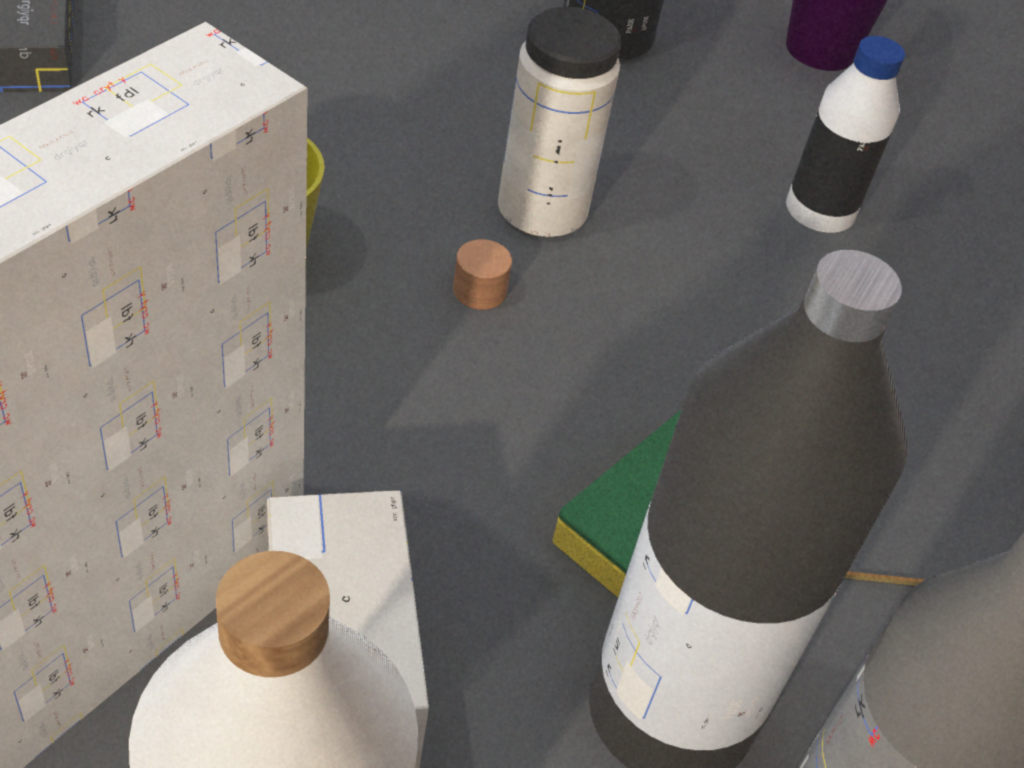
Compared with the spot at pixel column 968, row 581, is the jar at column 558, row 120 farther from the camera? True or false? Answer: True.
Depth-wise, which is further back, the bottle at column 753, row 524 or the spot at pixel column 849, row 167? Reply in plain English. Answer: The spot at pixel column 849, row 167 lies farther out.
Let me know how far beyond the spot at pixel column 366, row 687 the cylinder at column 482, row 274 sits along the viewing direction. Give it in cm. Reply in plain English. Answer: 45.7 cm more distance.
